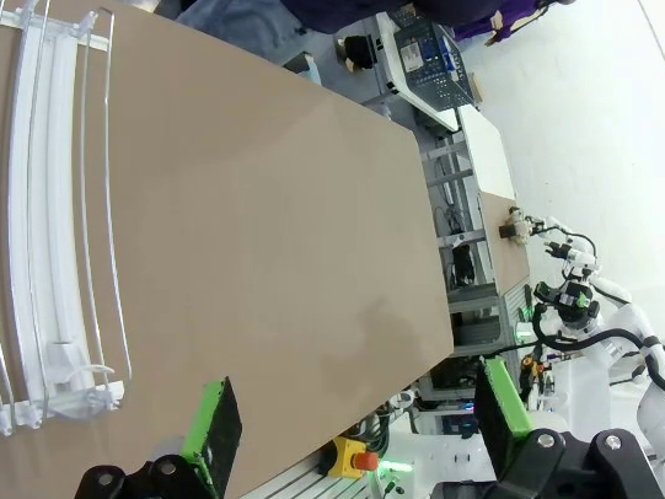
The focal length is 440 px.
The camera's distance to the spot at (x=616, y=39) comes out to eleven feet.
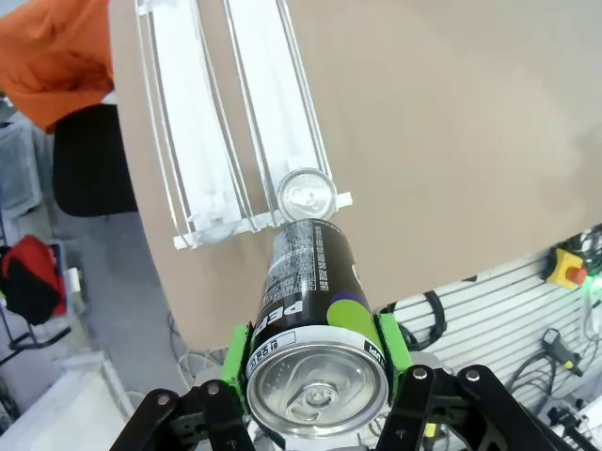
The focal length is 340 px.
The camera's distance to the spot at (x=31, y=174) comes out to four feet.
